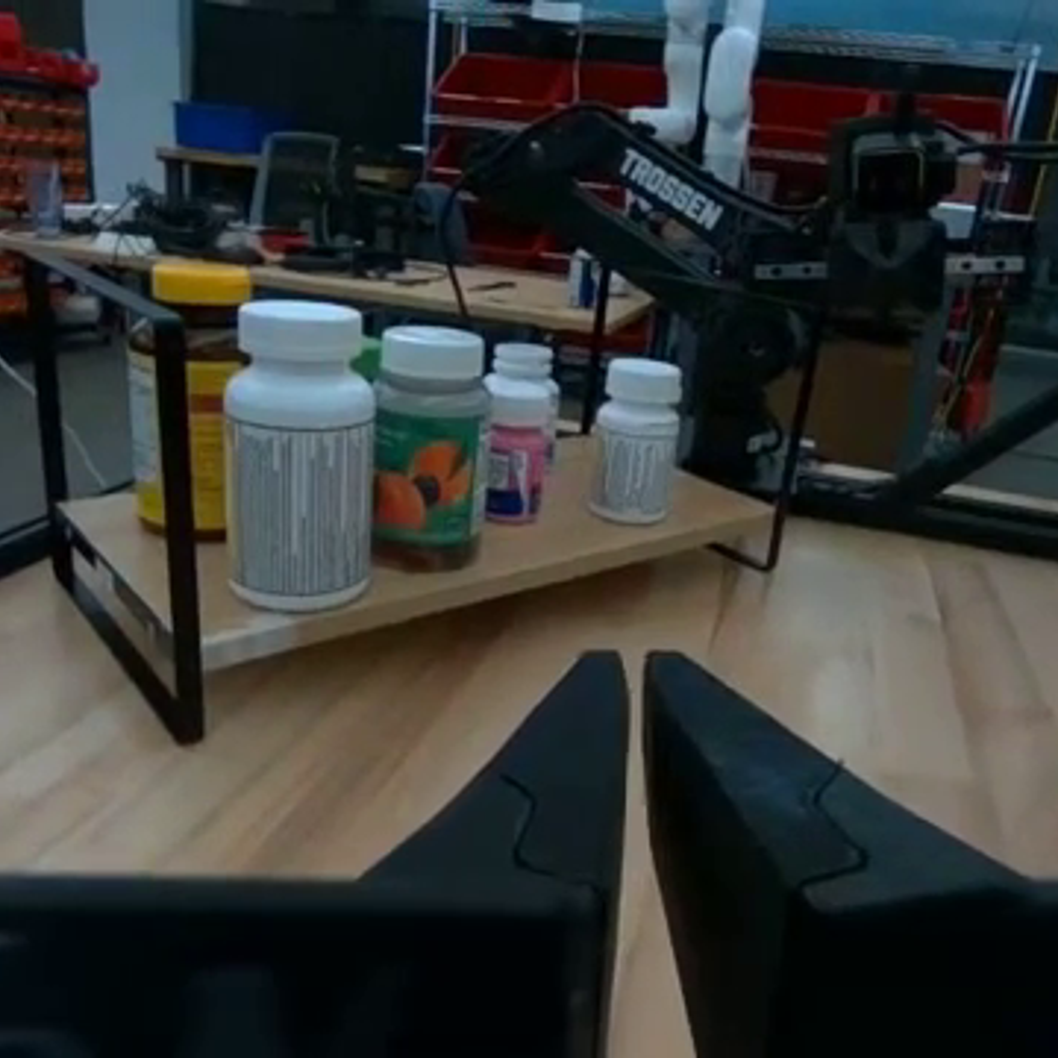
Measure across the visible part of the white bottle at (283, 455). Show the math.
True size ≈ 6.0 cm
Edge pixels: (227, 455), (371, 455)
Size in pixels = 371 - 227 = 144 px
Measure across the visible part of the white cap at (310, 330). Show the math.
True size ≈ 4.8 cm
Edge pixels: (239, 330), (360, 330)
Size in pixels = 360 - 239 = 121 px
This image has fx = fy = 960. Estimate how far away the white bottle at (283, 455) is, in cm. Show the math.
Distance from the camera = focal length × true size / size in pixels = 960 × 6.0 / 144 = 40.0 cm
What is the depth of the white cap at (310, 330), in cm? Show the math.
Distance from the camera = focal length × true size / size in pixels = 960 × 4.8 / 121 = 38.1 cm
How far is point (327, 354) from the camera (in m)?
0.392
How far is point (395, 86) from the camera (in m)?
4.311
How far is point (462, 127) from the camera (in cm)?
416.2
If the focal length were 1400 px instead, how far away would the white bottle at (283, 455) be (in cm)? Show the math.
Distance from the camera = focal length × true size / size in pixels = 1400 × 6.0 / 144 = 58.3 cm
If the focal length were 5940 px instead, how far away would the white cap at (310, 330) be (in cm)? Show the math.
Distance from the camera = focal length × true size / size in pixels = 5940 × 4.8 / 121 = 235.6 cm
